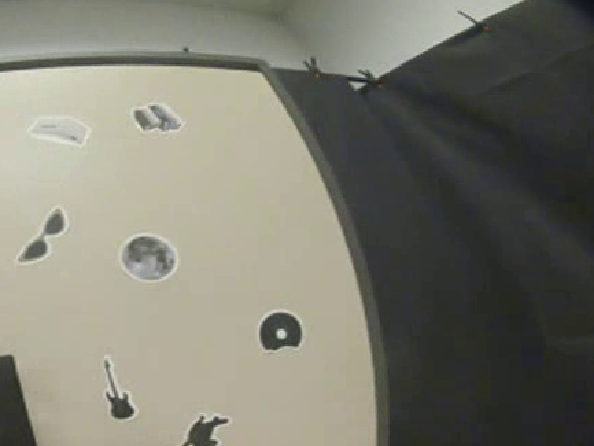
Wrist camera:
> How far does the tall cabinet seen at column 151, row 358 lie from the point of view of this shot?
319 millimetres
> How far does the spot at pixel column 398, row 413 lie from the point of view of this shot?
1218 millimetres
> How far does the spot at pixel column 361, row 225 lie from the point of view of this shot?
1421 millimetres
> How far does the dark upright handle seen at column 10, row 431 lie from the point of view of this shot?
218 millimetres
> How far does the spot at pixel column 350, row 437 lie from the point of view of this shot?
411 millimetres
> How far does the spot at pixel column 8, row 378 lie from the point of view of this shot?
226 millimetres
